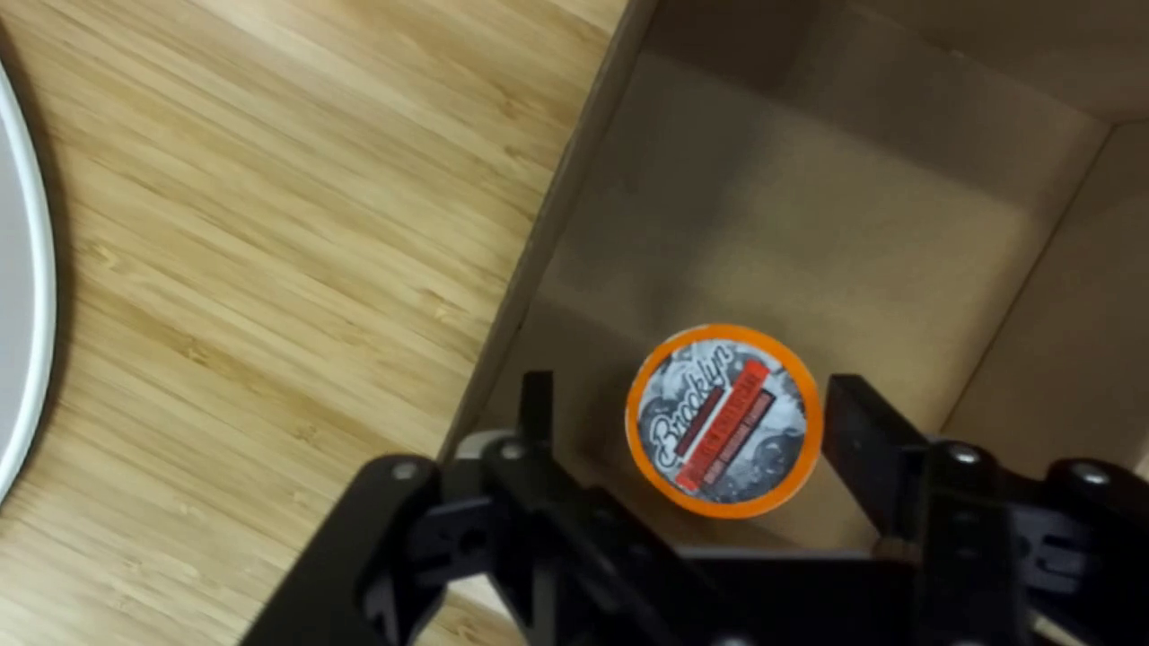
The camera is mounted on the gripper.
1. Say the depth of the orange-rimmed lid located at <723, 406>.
167 millimeters.
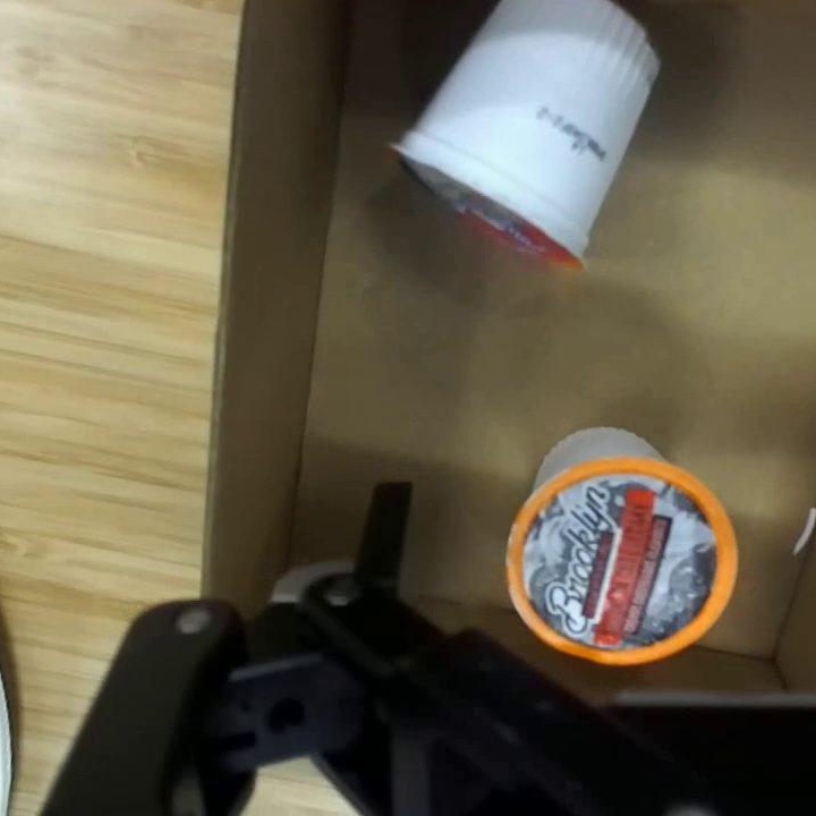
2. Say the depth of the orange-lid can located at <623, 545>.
181 millimeters.
